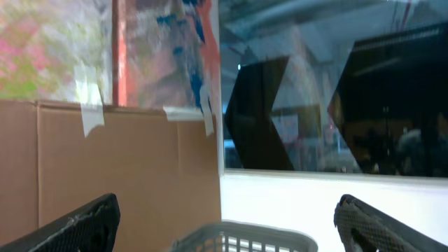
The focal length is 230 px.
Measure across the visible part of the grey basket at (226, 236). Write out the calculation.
Physical span ≈ 28.3 cm
Opposite edges: (186, 236), (309, 236)
Apparent span = 309 − 186 = 123 px
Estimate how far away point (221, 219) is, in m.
0.89
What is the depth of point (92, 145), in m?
0.51
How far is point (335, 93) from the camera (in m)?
0.71
